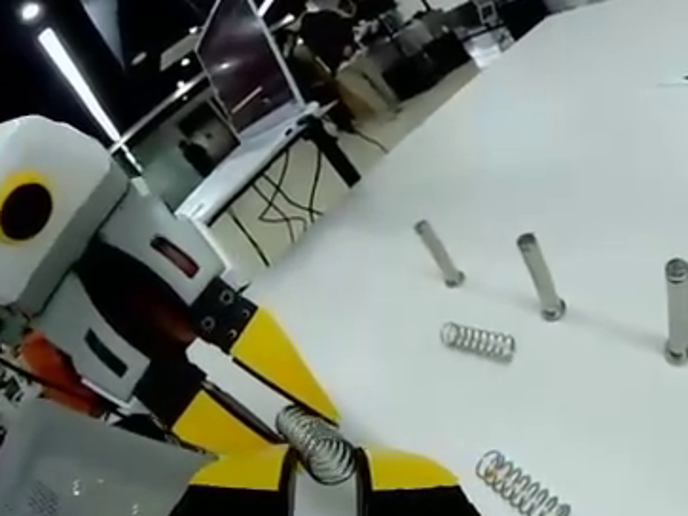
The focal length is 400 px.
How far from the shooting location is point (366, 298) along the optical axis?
14.40 inches

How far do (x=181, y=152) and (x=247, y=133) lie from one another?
493.8 centimetres

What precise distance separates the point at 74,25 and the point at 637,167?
3.951 metres

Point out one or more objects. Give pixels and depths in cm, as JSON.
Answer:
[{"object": "pins", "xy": [539, 276], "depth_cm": 20.3}]

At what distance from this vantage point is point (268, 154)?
51.5 centimetres

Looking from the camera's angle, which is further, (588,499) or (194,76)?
(194,76)

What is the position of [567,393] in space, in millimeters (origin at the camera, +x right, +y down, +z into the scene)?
(115, 67, 174)

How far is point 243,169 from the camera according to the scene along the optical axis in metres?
0.534

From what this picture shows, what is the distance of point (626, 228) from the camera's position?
0.225 metres

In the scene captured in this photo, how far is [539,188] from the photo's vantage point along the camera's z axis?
326 mm

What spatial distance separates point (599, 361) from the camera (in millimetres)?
174

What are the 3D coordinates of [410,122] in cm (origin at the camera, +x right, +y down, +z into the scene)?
(67.3, -135.4, 382.4)

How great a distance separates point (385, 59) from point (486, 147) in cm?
473.3

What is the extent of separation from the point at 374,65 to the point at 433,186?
4.707 m

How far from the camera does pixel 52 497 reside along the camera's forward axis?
17.8 centimetres

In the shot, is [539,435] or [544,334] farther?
[544,334]

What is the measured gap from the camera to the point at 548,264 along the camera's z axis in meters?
0.252

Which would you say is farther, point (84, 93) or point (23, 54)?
point (84, 93)
